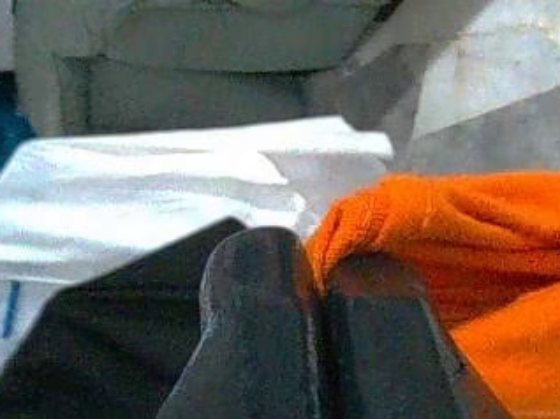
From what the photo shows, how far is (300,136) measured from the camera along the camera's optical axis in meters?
0.907

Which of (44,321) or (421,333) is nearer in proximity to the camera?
(421,333)

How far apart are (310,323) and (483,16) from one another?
107.5 cm

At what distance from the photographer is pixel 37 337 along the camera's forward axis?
693 millimetres

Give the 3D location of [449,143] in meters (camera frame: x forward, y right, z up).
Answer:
(1.115, 0.262, 0.102)

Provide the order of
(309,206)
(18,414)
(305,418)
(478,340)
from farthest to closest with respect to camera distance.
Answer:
(309,206) → (18,414) → (478,340) → (305,418)

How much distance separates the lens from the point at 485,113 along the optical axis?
1.061 metres

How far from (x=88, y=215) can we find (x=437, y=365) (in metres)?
0.761

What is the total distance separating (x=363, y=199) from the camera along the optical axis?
3.74 inches

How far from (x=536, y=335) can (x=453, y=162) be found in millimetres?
1034

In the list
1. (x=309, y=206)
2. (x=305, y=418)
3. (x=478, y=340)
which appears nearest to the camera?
(x=305, y=418)

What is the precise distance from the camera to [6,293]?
0.804 m

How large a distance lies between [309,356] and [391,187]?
35 millimetres

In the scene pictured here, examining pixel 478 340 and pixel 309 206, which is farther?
pixel 309 206

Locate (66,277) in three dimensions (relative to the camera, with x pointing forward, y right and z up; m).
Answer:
(0.801, -0.242, -0.077)

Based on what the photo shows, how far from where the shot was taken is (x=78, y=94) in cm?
110.4

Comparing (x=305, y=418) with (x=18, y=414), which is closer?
(x=305, y=418)

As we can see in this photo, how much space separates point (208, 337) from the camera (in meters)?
0.074

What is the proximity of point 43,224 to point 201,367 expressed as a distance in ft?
2.479

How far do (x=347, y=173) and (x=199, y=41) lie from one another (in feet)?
1.090

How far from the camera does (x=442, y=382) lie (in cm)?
6.4

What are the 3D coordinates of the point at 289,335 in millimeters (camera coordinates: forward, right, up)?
(70, 1, -12)

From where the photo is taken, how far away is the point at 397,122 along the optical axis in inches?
47.70
